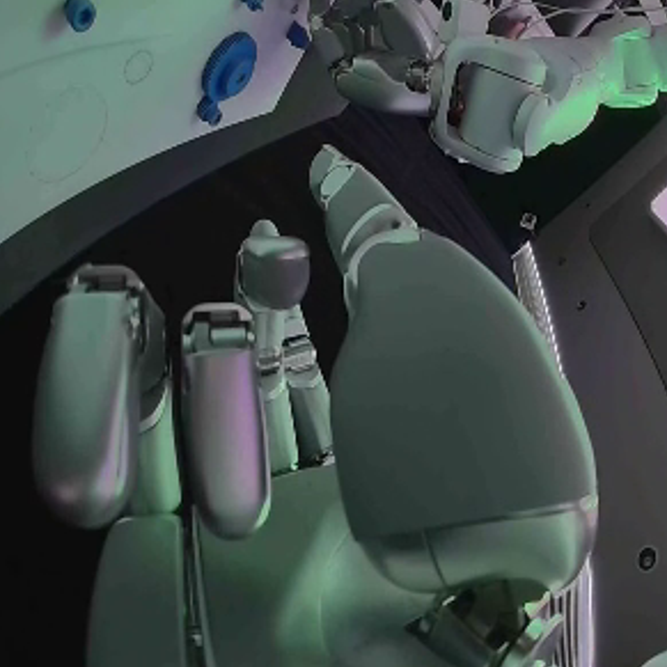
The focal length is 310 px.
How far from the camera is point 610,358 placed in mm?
1267

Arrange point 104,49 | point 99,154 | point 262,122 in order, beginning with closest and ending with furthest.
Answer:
point 104,49
point 99,154
point 262,122

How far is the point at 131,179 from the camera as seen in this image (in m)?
0.255

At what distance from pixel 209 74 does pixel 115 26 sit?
0.376ft

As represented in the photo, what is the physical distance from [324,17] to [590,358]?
6.226 feet

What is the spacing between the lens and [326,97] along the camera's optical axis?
555 mm

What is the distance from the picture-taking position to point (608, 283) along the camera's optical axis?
4.807 feet

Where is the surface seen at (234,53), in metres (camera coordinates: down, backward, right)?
(-0.194, -0.218, -0.091)

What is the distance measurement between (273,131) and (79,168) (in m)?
0.367

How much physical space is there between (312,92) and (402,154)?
148.6 cm

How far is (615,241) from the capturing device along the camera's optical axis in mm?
1528

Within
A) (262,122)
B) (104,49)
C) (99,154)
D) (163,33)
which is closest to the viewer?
(104,49)

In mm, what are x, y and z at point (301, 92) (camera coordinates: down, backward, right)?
(-315, -441, -56)

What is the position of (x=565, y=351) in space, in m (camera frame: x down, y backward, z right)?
(0.130, -1.556, 1.397)

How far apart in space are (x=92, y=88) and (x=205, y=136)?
0.189 metres

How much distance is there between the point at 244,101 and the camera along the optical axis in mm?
316

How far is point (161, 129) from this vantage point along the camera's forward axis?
23.0 centimetres

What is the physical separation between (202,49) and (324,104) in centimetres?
44.1

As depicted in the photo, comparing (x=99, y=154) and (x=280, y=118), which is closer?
(x=99, y=154)

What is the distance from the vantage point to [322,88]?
49.8cm

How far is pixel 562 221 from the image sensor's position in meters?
2.062

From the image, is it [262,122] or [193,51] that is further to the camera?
[262,122]

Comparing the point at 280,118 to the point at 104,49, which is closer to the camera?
the point at 104,49
